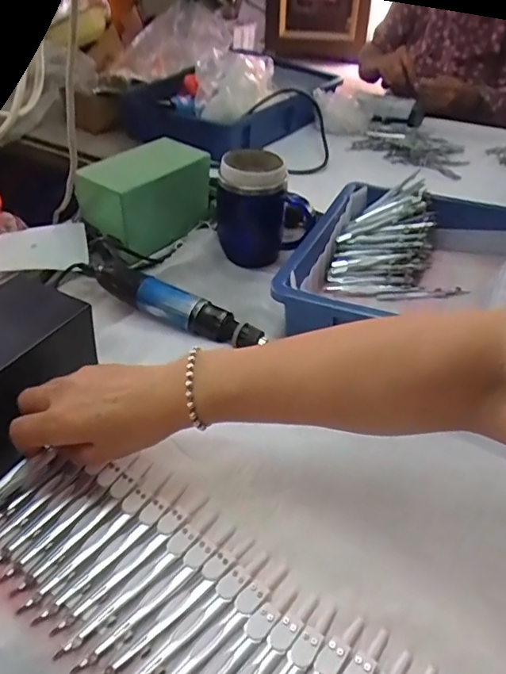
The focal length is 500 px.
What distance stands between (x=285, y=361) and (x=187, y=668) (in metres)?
0.197

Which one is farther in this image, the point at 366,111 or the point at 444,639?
the point at 366,111

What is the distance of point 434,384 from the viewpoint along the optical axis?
11.79 inches

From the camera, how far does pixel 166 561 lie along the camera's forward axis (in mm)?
354

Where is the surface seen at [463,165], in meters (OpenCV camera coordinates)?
(0.402, -0.328, 0.958)

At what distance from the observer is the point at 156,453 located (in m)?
0.422

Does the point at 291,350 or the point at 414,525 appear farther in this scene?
the point at 414,525

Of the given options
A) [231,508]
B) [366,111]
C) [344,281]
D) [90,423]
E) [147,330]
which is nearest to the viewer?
[90,423]

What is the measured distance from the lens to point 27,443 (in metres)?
0.354

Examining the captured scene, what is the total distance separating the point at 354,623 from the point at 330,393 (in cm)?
14.7

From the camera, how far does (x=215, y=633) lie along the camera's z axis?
0.319m

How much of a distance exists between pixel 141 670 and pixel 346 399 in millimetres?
208

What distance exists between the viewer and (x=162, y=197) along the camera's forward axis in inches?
26.43

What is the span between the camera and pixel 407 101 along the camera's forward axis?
1202mm

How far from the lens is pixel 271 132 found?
1103 millimetres

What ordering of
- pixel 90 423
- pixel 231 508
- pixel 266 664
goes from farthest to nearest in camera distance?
pixel 231 508, pixel 90 423, pixel 266 664

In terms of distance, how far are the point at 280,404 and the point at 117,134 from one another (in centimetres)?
87.4

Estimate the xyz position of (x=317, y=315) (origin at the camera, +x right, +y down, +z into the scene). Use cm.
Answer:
(6.2, -2.0, 48.6)

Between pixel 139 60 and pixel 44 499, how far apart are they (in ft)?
4.037

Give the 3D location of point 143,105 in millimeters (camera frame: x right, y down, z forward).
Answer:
(-211, -445, 967)

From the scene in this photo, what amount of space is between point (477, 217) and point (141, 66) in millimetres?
1016

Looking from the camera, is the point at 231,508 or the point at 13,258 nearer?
the point at 231,508

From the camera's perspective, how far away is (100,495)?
39.2 centimetres
